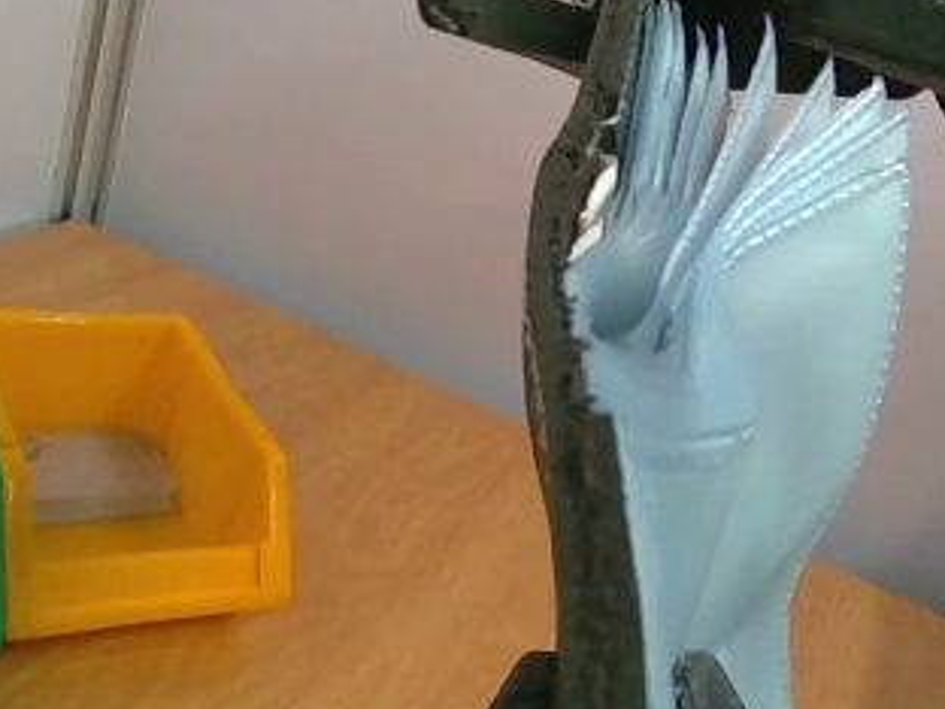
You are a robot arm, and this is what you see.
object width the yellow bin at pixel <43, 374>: 11.8 cm
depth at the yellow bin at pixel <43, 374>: 59.5 cm
